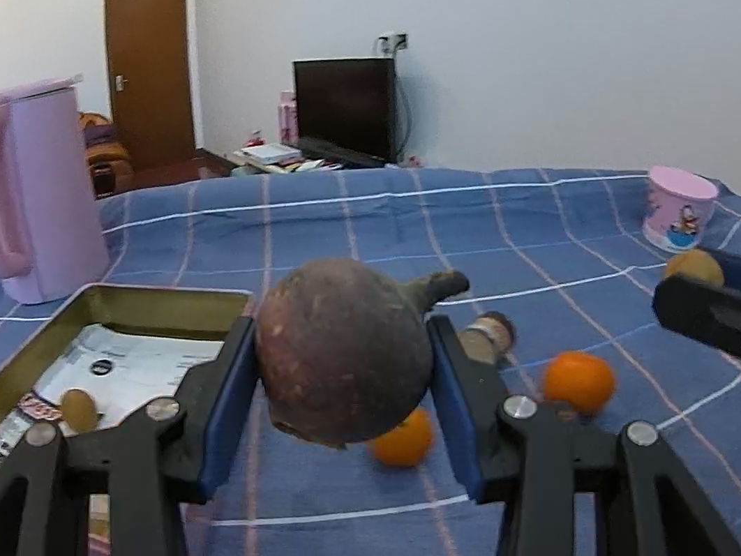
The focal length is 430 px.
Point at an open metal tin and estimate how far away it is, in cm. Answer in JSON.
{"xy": [5, 397], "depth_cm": 19.0}
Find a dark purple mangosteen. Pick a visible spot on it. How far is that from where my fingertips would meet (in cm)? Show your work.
Where the fingertips would meet: pixel (340, 329), depth ≈ 13.1 cm
Dark purple mangosteen: pixel (347, 352), depth ≈ 8.8 cm
Forward = object depth - fingertip depth = 8.8 - 13.1 = -4.3 cm
Right of the fingertips ≈ 0.1 cm
Down from the fingertips ≈ -0.6 cm
Straight-line distance = sqrt(forward^2 + right^2 + down^2) = sqrt((-4.3)^2 + 0.1^2 + (-0.6)^2) = 4.3 cm
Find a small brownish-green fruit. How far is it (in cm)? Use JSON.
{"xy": [79, 409], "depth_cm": 20.2}
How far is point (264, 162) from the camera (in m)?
2.192
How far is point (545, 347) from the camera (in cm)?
28.4
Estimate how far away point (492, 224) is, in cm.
47.6
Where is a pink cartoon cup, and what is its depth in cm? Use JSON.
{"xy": [678, 209], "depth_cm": 39.1}
